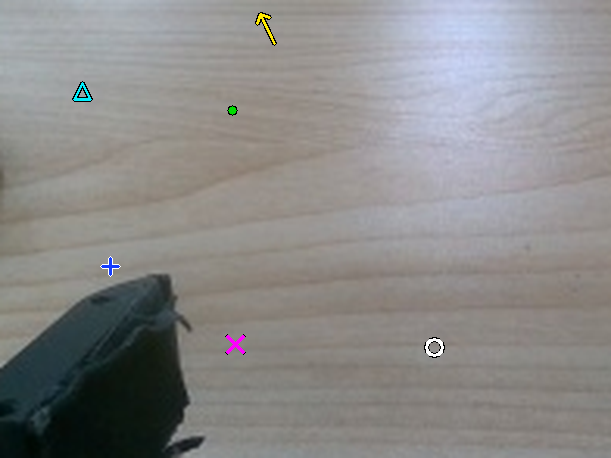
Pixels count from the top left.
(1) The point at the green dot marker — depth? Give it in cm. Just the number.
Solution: 19.3
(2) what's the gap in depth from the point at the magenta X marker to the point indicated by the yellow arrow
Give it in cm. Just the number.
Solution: 9.0
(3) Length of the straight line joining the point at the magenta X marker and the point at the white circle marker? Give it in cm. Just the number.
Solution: 4.0
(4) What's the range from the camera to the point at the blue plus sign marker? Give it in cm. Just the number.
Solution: 15.6
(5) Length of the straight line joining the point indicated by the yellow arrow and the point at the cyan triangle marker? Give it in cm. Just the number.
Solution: 6.2
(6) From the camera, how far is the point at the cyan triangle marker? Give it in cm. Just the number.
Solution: 20.4
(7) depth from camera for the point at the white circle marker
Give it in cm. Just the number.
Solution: 13.2
